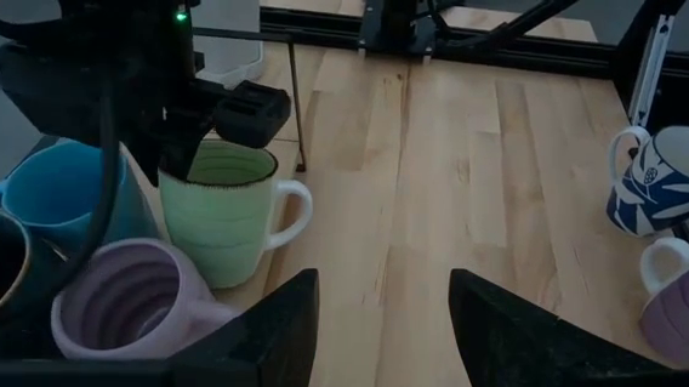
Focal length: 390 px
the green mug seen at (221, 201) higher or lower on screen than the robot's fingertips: Higher.
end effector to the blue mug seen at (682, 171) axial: 27.8 cm.
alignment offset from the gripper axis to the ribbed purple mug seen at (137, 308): 17.1 cm left, 10.3 cm down.
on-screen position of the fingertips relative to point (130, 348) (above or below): Above.
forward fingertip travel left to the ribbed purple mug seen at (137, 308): 15.2 cm.
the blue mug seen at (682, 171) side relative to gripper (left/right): Right.
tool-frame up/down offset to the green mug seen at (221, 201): 2.6 cm down.
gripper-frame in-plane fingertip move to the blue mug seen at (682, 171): 30.9 cm right, 2.8 cm down.
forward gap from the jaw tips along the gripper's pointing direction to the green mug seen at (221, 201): 17.0 cm.
